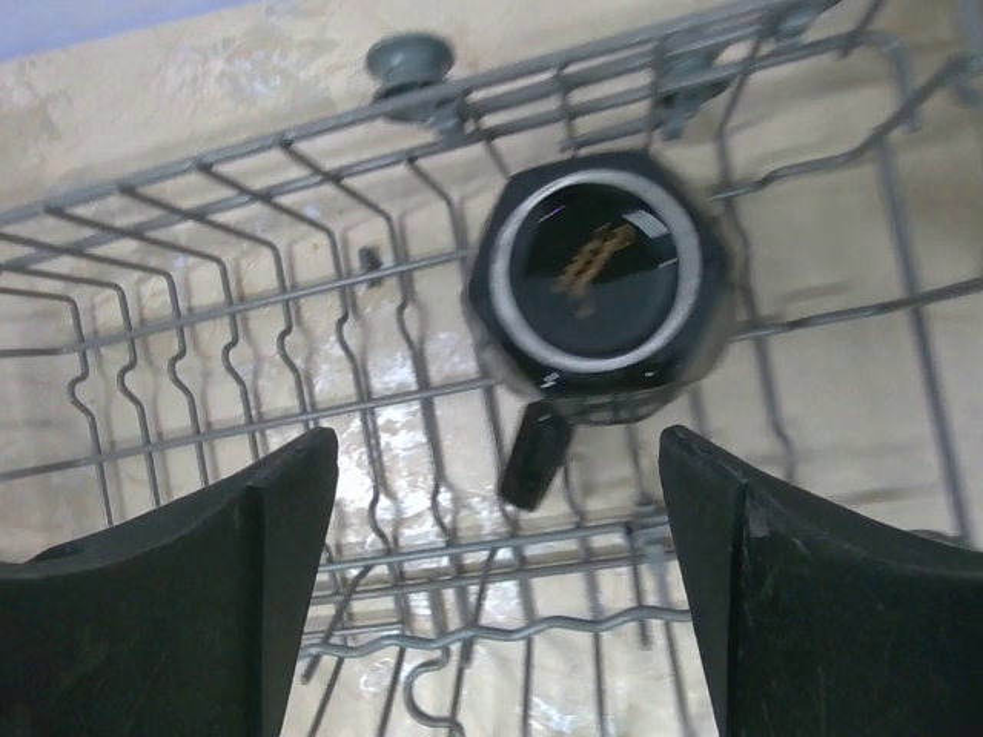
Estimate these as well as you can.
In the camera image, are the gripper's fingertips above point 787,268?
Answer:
no
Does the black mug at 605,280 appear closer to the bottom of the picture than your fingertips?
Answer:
no
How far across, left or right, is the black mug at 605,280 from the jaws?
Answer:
right by 2.6 centimetres
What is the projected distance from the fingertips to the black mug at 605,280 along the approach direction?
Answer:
2.5 centimetres
